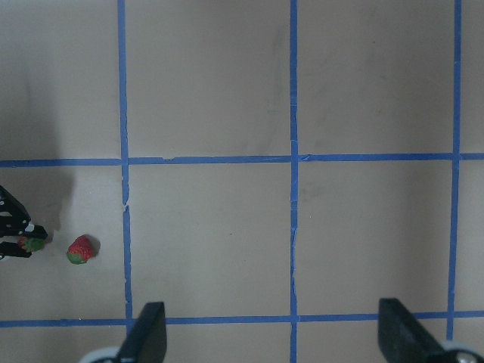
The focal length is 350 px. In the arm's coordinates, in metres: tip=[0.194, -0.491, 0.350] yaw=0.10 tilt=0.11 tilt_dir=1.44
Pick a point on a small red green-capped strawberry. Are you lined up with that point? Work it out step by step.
Small red green-capped strawberry: at (81, 251)
Where the gripper would land: (248, 222)
Error right in the image ≈ -0.233 m
Error up in the image ≈ -0.033 m
Image right, in the arm's axes = (cos(yaw), sin(yaw)) = (cos(0.10), sin(0.10)) = (0.995, 0.100)
Image up, in the arm's axes = (-sin(yaw), cos(yaw)) = (-0.100, 0.995)
Move = error right × image right + error up × image up = -0.233 × (0.995, 0.100) + (-0.033) × (-0.100, 0.995) = (-0.229, -0.056) m
Goal = tip + move = (0.194, -0.491) + (-0.229, -0.056) = (-0.035, -0.547) m
Length of the move = √((-0.229)² + (-0.056)²) = 0.236 m
Lined up (within 0.02 m)? 0.236 ≥ 0.02, so no
